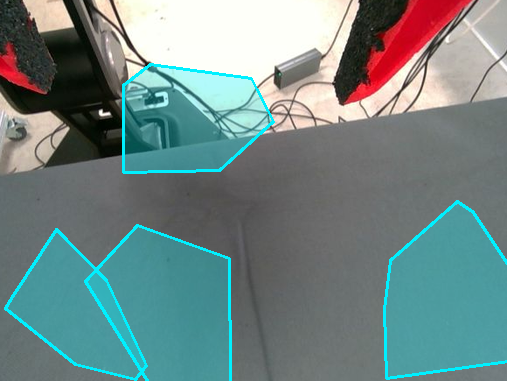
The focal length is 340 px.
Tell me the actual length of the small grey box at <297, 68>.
0.22 m

